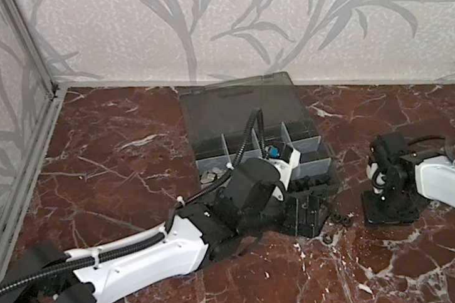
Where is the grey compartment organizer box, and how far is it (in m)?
(215, 138), 1.055 m
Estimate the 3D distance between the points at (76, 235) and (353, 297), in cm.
57.6
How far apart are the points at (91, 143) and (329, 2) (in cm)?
66.6
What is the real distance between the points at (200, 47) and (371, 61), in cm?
45.9
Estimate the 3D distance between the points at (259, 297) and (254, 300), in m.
0.01
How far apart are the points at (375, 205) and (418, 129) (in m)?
0.35
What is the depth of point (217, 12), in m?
1.11
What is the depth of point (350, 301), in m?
0.88
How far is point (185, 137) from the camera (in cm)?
112.4
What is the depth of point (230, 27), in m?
1.15
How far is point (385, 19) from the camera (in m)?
1.14
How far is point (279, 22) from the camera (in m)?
1.14
